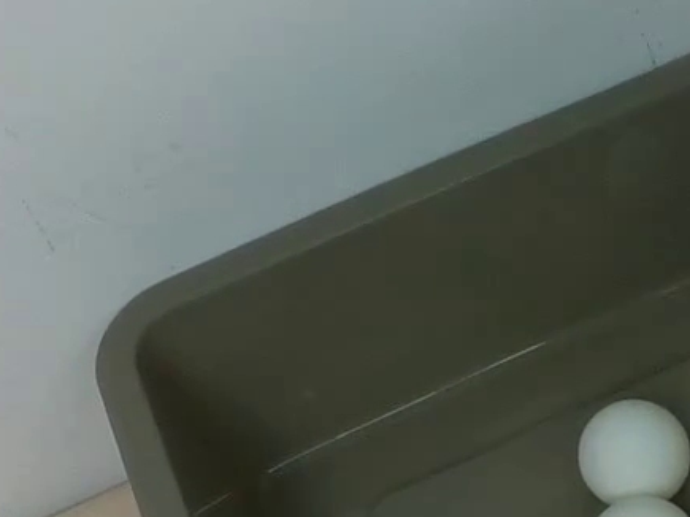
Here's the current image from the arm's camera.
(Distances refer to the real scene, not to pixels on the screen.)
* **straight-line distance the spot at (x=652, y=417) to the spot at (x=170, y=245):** 18.1 centimetres
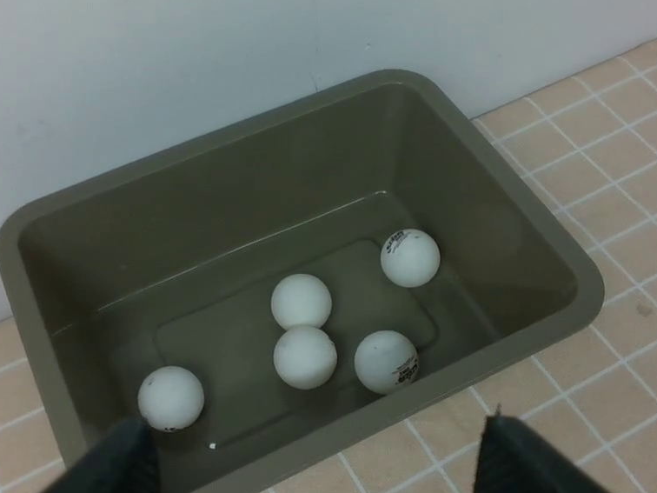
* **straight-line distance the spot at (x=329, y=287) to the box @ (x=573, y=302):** 17.5 centimetres
